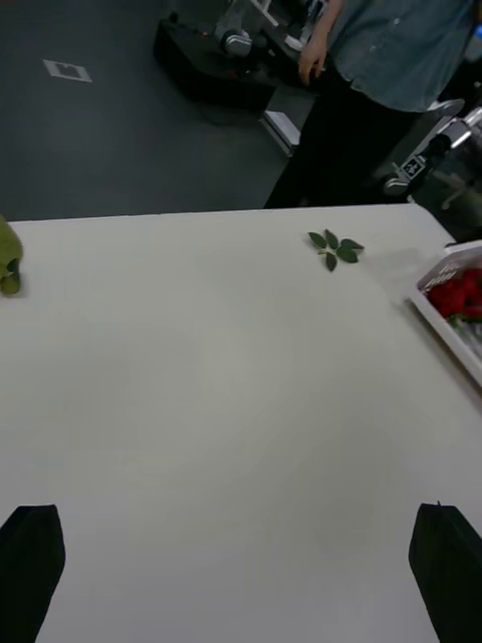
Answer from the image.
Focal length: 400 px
Given point x=282, y=408 and the red flowers at pixel x=462, y=293, return the one closer to the camera. Reply in plain English. point x=282, y=408
distance camera point x=72, y=203
A rough figure will do. Reply in plain English. Roughly 157 cm from the viewpoint.
what is distance between point x=72, y=203 and the red flowers at pixel x=462, y=293
A rough figure will do. Reply in plain English. About 143 cm.
How far off is point x=220, y=574 from whoever took this picture? A rough figure will do. Reply in plain English. 37 cm.
I want to know how far point x=351, y=602 is from the camera. A rough figure will do. Reply in plain English. The camera is 41 cm from point x=351, y=602.
Compute the depth of point x=91, y=203 in camera coordinates. A rough figure will do. Reply in plain English. Maybe 162 cm.
